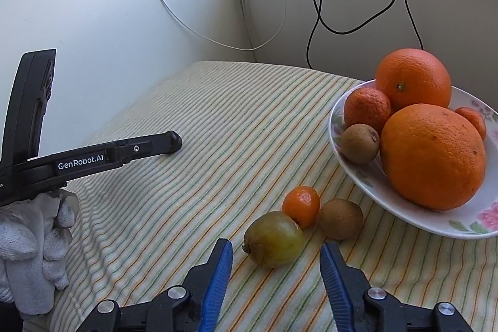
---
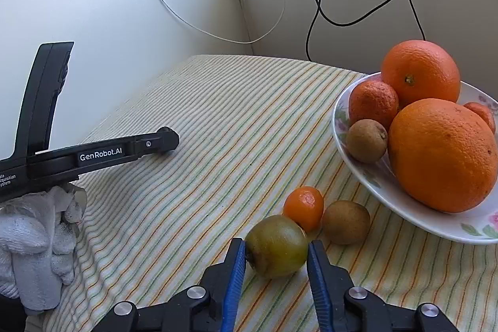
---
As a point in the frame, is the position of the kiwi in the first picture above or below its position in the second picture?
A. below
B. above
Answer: B. above
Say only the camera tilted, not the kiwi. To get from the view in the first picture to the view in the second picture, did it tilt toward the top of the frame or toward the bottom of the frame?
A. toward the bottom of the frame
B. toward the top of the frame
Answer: B. toward the top of the frame
